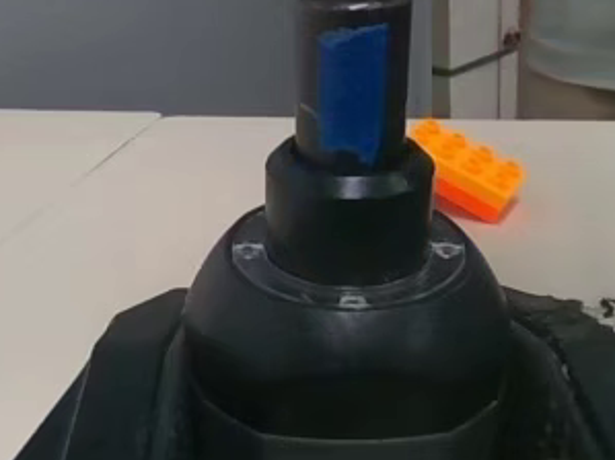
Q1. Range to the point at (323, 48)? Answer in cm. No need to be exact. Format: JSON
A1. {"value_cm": 7}

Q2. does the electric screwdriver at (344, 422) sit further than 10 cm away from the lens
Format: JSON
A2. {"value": false}

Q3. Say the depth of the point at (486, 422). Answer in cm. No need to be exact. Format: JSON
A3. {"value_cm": 8}

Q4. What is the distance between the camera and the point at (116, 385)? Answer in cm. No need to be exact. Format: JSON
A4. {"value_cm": 7}

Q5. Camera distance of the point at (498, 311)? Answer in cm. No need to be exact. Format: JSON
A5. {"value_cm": 8}

